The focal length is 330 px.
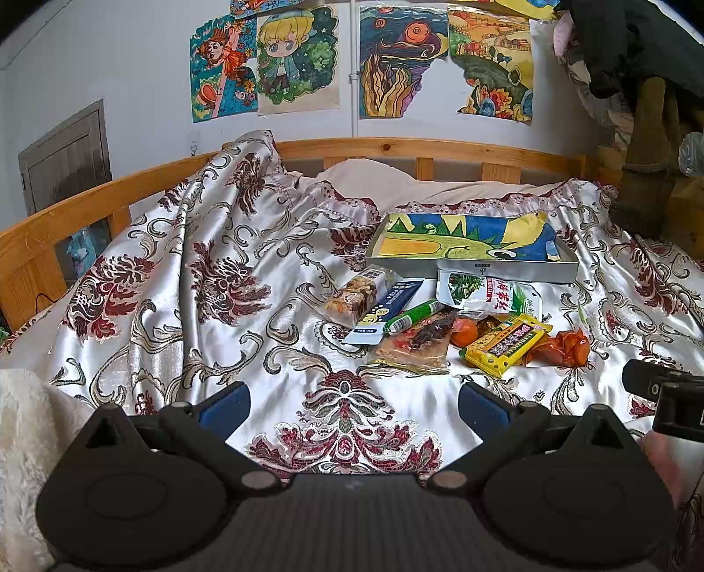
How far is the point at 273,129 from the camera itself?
2.923ft

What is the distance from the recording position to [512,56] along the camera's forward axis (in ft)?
2.22

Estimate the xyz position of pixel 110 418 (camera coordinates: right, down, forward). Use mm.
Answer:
(-71, 33, 71)

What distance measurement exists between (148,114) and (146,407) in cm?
119.8

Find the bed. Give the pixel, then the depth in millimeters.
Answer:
(220, 273), 452 millimeters

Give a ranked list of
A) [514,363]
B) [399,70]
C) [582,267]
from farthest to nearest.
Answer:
[399,70] → [582,267] → [514,363]

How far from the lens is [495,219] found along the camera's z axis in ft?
2.18

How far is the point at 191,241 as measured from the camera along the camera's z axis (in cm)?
41.2

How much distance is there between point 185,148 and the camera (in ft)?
3.08

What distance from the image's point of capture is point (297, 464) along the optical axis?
0.24 metres

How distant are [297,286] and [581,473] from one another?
42.9 cm

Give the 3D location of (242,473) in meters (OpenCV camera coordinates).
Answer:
(-0.024, 0.036, 0.061)

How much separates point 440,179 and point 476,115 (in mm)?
243

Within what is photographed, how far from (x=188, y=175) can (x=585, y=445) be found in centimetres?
82.6

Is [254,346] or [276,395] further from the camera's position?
[254,346]

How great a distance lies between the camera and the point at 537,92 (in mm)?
720

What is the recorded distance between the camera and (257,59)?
0.77m

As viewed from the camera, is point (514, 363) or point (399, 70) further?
point (399, 70)
